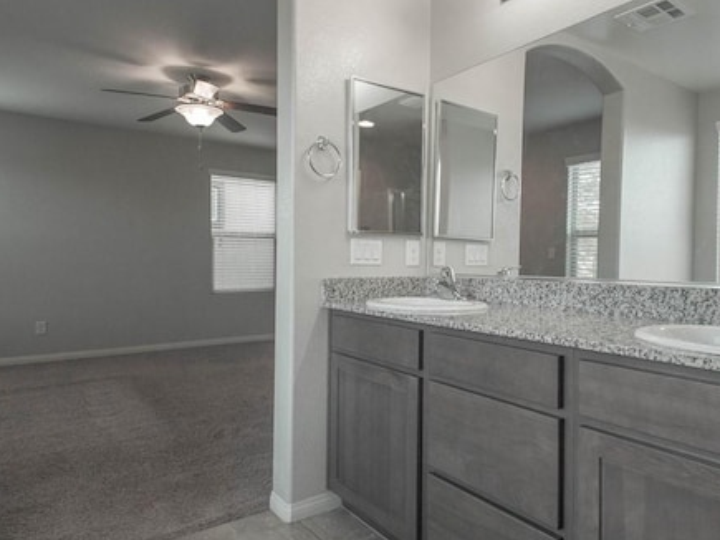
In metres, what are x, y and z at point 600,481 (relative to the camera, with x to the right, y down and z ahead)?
(0.55, 0.48, 1.15)

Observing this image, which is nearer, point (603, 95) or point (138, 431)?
point (603, 95)

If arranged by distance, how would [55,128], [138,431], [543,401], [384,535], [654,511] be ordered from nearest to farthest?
[654,511], [543,401], [384,535], [138,431], [55,128]

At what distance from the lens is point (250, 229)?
256 inches

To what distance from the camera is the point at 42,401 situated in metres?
4.02

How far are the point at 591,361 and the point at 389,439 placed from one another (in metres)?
0.88

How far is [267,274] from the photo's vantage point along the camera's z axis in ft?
22.0

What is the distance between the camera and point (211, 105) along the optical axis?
12.7 ft

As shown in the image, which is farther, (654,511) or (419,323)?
(419,323)

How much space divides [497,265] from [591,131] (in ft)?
2.27

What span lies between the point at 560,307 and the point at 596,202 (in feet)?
1.33

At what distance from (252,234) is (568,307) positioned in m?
5.14

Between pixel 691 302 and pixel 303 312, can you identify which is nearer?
pixel 691 302

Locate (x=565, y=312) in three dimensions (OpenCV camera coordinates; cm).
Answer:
(75, 15, 183)

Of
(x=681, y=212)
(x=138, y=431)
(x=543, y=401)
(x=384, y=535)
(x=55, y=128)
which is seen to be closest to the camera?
(x=543, y=401)

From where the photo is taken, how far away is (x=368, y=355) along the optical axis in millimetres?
1952

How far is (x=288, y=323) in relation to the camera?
6.97 feet

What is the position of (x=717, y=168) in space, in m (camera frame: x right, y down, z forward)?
(1.08, -0.30, 1.43)

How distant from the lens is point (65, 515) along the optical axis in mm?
2278

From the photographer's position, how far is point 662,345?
1.04 meters

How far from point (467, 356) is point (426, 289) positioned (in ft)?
3.11

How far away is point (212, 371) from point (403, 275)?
120 inches

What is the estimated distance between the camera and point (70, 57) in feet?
12.4
